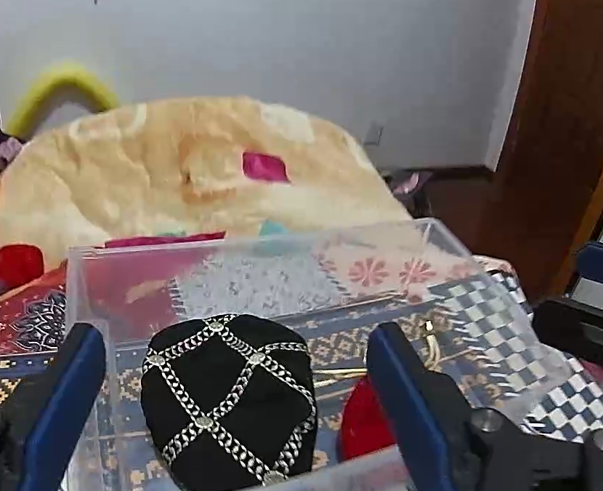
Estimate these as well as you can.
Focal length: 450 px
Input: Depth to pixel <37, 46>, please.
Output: Approx. 1.2m.
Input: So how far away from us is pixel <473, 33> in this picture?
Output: Approx. 1.9m.
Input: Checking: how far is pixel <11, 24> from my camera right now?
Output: Approx. 1.1m.
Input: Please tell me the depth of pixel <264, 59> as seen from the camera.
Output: Approx. 1.5m.
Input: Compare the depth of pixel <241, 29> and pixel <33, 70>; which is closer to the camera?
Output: Pixel <33, 70>.
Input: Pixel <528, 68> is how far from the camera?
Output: Approx. 2.0m.
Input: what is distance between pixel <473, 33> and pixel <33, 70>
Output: Approx. 1.9m.
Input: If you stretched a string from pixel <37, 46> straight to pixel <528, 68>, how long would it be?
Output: Approx. 2.3m.
